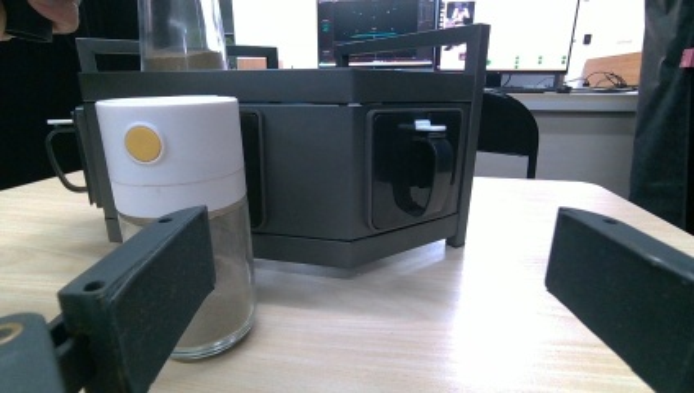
3D distance between the rack located at (352, 164) and the spot at pixel (658, 158):
136.3 cm
nearer to lens (the rack located at (352, 164) / the spot at pixel (213, 205)):
the spot at pixel (213, 205)
the spot at pixel (216, 185) depth value:
16.3 cm
camera proximity the spot at pixel (279, 370) vs the spot at pixel (647, 46):
the spot at pixel (279, 370)
the spot at pixel (591, 192) distance from viewpoint:
48.7 cm
